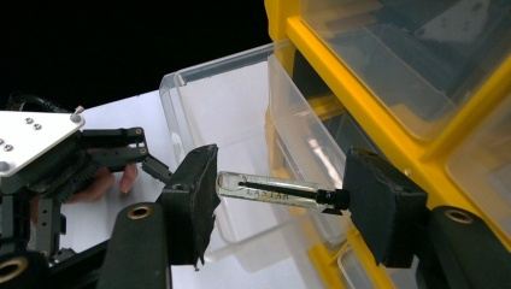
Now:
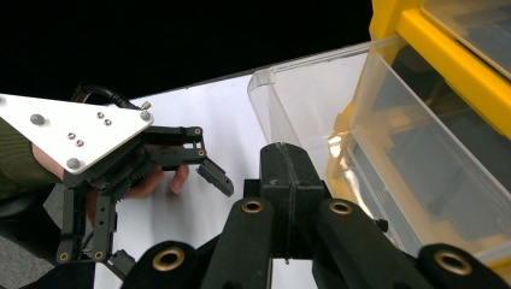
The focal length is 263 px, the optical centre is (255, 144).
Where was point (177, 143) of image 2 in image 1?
[121, 145]
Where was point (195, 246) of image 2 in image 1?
hidden
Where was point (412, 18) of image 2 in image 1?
[294, 25]
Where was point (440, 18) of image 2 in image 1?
[312, 25]
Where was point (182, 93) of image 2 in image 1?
[134, 101]
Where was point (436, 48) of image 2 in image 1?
[310, 50]
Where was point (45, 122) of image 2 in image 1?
out of view
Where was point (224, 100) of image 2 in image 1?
hidden
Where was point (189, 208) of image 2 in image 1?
hidden
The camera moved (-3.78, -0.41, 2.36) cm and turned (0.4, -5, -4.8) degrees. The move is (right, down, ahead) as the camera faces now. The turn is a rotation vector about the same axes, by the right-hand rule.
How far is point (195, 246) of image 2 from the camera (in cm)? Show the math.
Match in image 1: hidden, so can't triangulate
Depth by eye ≈ 28.7 cm
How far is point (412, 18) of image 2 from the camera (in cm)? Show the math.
Match in image 1: (294, 25)
Lens distortion: small
Corrected for the turn = (294, 25) rotated by (-0.4, 5, 4.8) degrees = (328, 30)
Disparity in x = 328 − 412 = -84 px
Pixels from centre = 328 − 255 = 73 px
Depth = (focal length × move right − pixels from centre × move ahead) / disparity = (263 × (-3.78) − 73 × 2.36) / (-84) = (-994.14 − 172.28) / (-84) = -1166.42 / (-84) = 13.9 cm
